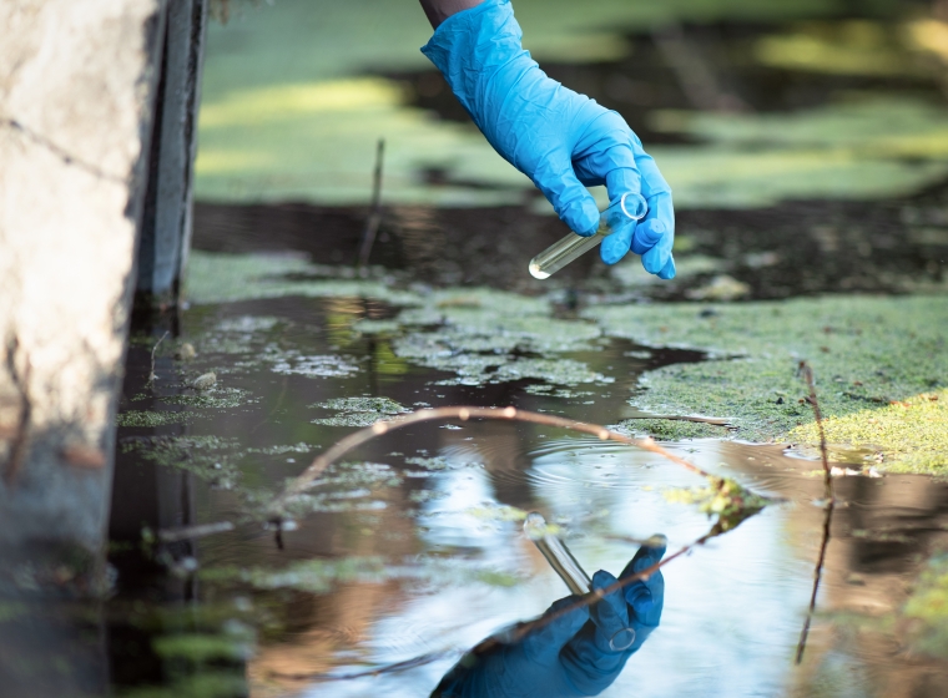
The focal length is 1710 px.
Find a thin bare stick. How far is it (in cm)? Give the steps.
Location: (463, 414)
Edge pixels: (287, 485), (702, 470)
Size in pixels = √((702 - 287)² + (485 - 470)²) = 415 px
True size ≈ 24.0 cm
Depth = focal length × true size / size in pixels = 1710 × 24.0 / 415 = 98.9 cm
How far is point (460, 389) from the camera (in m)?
1.21
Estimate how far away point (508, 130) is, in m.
1.22
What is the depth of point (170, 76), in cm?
133.0
